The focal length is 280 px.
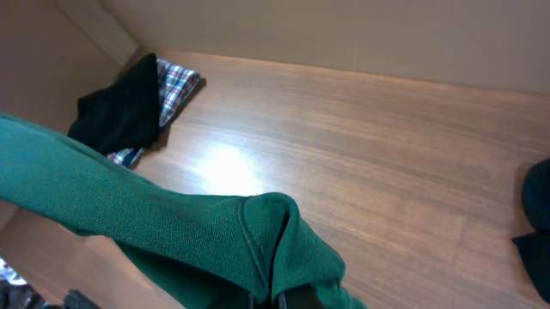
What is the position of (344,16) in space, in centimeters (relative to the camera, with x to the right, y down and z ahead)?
(14.6, -27.9, 56.4)

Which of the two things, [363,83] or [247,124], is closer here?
[363,83]

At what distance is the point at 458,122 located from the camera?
1.834ft

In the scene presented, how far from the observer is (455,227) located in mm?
478

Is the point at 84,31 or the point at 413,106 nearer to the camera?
the point at 413,106

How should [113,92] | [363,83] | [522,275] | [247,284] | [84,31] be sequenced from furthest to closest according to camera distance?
1. [84,31]
2. [113,92]
3. [363,83]
4. [522,275]
5. [247,284]

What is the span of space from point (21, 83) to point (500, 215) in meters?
1.15

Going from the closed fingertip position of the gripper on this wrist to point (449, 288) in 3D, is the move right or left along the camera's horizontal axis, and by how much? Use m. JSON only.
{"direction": "right", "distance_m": 0.285}

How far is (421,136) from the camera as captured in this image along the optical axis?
569mm

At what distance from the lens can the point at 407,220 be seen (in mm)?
506

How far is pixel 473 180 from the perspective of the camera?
0.50 m

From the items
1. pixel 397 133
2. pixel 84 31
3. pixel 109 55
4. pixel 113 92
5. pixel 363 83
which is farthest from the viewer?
pixel 109 55

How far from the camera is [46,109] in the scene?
81.1 centimetres

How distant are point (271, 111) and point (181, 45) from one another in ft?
1.44

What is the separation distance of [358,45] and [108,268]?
2.517 ft

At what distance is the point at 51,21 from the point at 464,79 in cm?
108.5

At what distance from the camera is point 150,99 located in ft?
2.60

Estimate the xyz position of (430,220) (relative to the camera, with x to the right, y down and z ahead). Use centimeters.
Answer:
(28.3, 11.9, 49.4)

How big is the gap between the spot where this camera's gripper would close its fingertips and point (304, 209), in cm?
48.7

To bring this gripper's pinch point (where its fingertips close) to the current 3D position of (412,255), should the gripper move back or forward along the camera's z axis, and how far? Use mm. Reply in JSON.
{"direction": "forward", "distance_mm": 384}

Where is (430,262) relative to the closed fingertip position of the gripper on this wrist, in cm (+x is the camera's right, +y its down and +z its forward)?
(26.6, 14.9, 37.1)

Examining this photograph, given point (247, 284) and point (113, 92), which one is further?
point (113, 92)

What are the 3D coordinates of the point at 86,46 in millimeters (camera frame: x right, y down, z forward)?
(-599, -344, 888)

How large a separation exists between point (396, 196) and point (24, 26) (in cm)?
102.2

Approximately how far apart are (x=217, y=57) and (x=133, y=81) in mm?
259

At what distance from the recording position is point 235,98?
77.2cm

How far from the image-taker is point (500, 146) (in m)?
0.52
